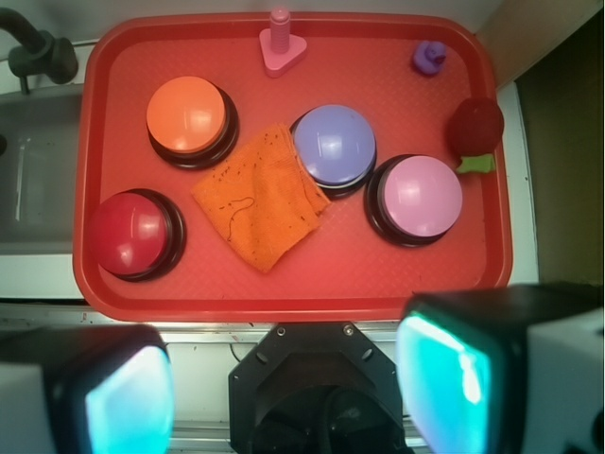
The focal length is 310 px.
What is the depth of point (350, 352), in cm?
27.3
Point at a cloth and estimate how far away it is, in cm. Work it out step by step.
Pixel: (259, 198)
Endpoints: (231, 155), (303, 237)
Span in the image = sqrt((303 - 231)**2 + (237 - 155)**2) = 109 px
Physical span ~ 10.1 cm
Distance = focal length * physical span / span in the image = 310 * 10.1 / 109 = 28.7 cm
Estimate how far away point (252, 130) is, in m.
0.308
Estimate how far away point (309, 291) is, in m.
0.295
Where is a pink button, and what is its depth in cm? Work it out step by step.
Pixel: (423, 191)
Endpoints: (422, 156), (422, 236)
Span in the image = 236 - 156 = 80 px
Physical span ~ 7.0 cm
Distance = focal length * physical span / span in the image = 310 * 7.0 / 80 = 27.1 cm
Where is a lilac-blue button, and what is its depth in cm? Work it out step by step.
Pixel: (335, 142)
Endpoints: (318, 108), (356, 184)
Span in the image = sqrt((356 - 318)**2 + (184 - 108)**2) = 85 px
Physical span ~ 7.5 cm
Distance = focal length * physical span / span in the image = 310 * 7.5 / 85 = 27.4 cm
